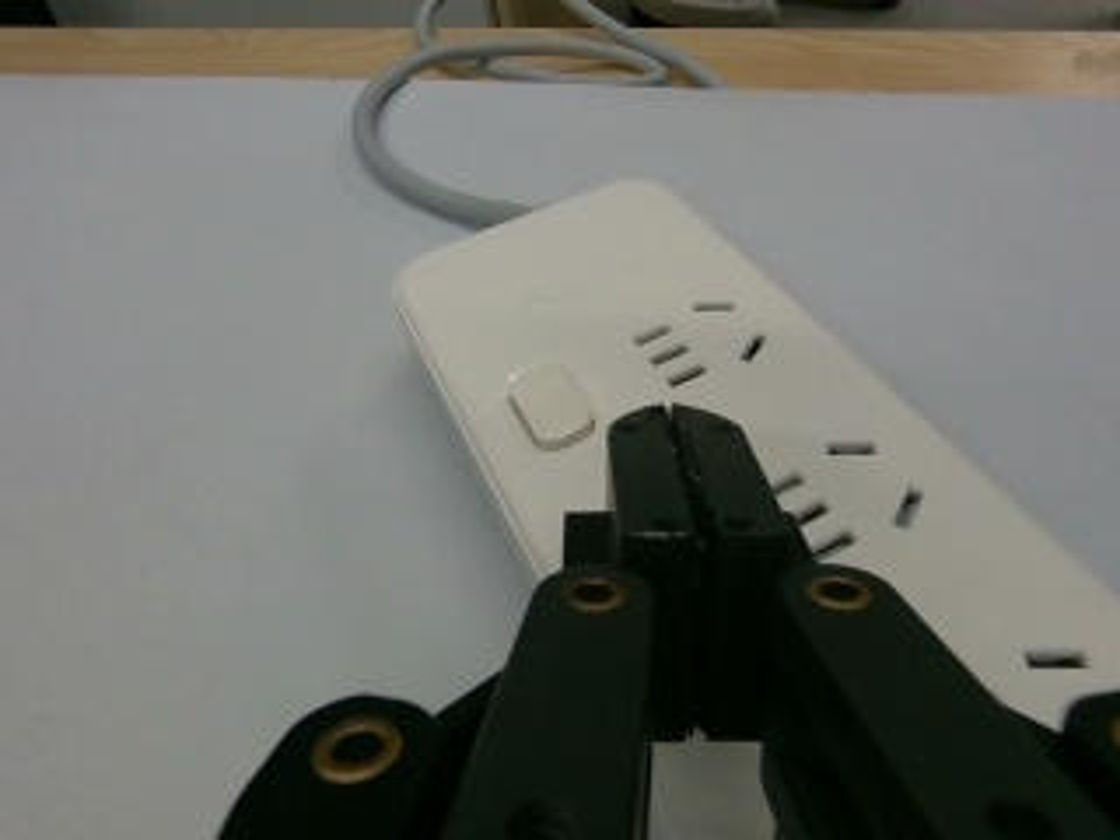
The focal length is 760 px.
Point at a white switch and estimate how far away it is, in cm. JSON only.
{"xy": [551, 407], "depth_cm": 13.6}
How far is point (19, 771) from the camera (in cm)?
13.3
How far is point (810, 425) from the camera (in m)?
0.129
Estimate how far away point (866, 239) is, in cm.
20.5
